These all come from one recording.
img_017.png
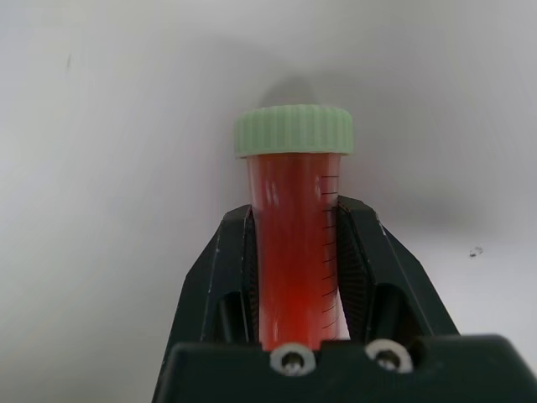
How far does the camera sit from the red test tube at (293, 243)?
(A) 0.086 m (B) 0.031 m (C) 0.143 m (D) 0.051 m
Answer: A
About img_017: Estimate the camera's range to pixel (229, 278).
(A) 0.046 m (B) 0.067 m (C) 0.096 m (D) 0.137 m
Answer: B
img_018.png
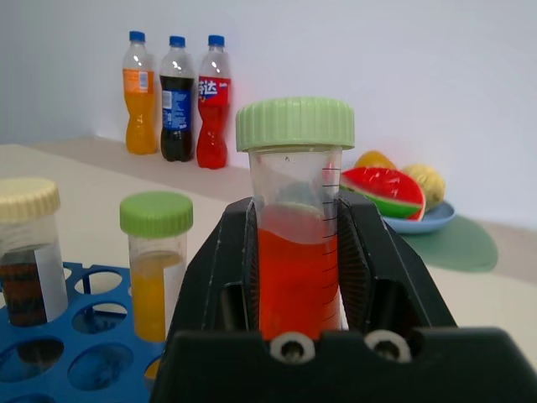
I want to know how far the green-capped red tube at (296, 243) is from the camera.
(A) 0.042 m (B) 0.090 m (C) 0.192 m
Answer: B
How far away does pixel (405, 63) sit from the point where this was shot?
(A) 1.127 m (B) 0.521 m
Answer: B
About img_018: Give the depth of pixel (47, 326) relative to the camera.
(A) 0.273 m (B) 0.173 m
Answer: B
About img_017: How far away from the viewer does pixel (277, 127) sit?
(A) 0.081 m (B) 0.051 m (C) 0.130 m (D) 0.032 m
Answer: A
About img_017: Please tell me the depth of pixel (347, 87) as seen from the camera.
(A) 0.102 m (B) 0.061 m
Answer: A
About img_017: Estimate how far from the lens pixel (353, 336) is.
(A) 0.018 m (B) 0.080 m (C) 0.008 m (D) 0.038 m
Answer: B
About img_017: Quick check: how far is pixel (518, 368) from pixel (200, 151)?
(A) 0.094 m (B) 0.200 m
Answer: A
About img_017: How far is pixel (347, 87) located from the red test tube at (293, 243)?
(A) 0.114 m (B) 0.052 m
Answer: B
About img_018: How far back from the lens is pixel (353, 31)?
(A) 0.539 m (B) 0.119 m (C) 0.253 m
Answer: A
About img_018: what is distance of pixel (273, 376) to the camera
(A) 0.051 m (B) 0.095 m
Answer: A
